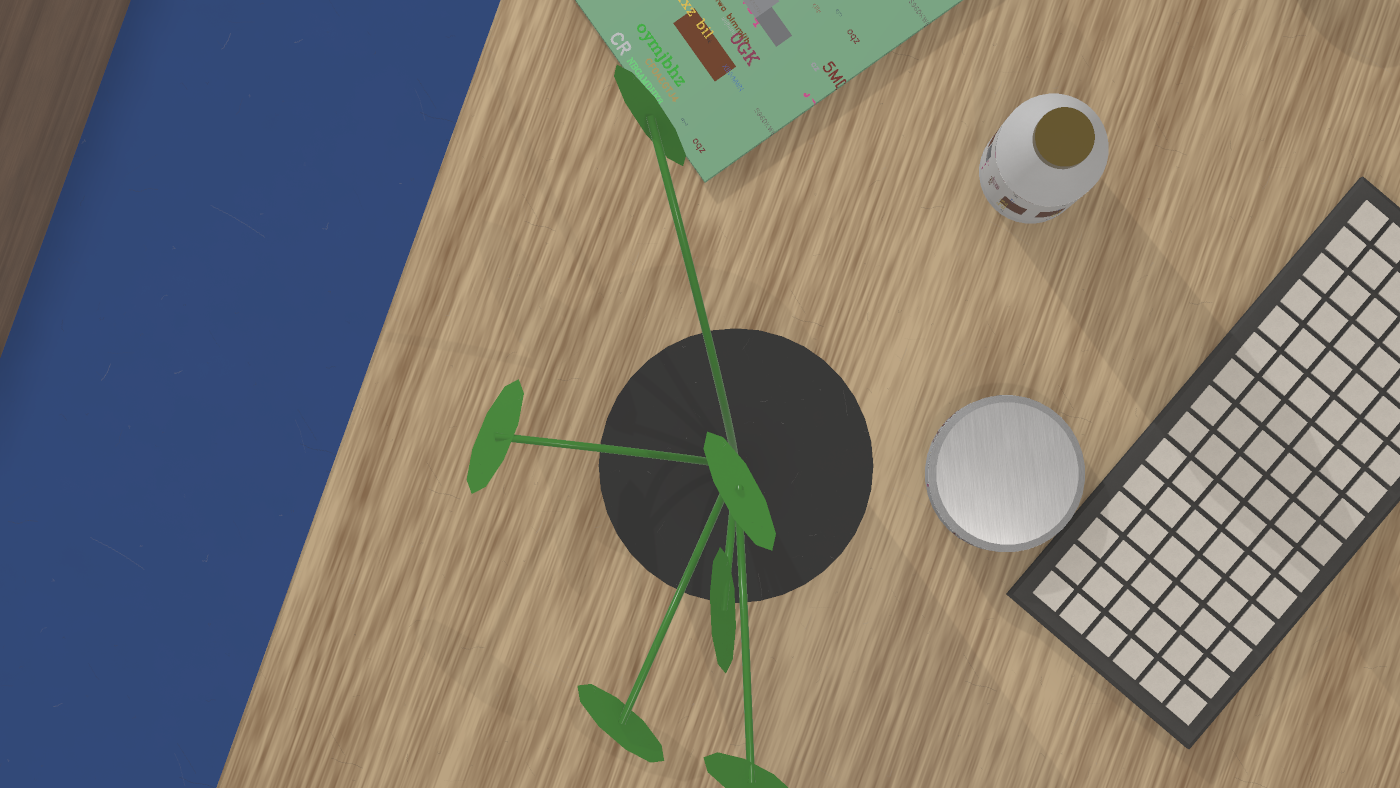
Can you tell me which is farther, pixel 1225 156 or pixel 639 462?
pixel 1225 156

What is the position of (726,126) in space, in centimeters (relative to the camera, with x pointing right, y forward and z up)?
(1.5, 191.8, 14.7)

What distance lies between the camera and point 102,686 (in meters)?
2.60

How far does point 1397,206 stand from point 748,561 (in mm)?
422

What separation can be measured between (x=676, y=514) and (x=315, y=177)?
2.947 feet

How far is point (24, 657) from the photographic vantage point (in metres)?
2.61

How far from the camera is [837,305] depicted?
1.92 meters

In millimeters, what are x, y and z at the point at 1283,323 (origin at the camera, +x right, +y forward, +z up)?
(318, 1907, 38)

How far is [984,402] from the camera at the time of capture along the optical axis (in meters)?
1.89

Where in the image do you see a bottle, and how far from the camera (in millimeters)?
(1043,158), 1747 millimeters

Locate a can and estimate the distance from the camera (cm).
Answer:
(1005, 473), 188.6 cm

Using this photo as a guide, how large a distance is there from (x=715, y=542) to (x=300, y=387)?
0.88 m

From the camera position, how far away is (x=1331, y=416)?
6.250ft

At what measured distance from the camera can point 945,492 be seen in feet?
6.19

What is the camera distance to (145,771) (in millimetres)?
2603

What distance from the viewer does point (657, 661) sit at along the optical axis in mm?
1917

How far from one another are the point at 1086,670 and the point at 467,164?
44.0cm

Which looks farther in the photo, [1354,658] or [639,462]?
[1354,658]
